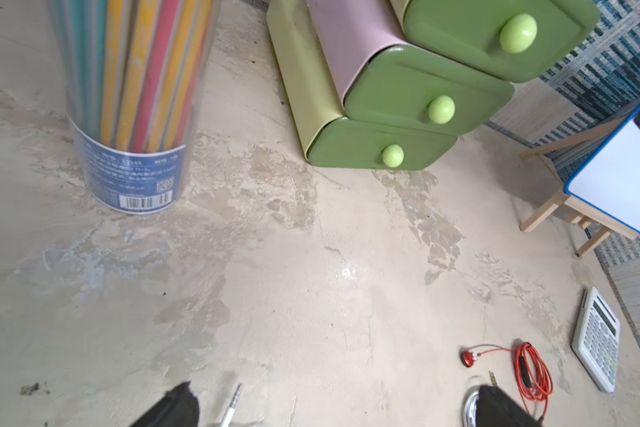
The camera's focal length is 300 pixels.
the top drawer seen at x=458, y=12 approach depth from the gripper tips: 18 cm
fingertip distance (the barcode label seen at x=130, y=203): 19 cm
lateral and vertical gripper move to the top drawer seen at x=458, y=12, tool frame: Right 8 cm, up 12 cm
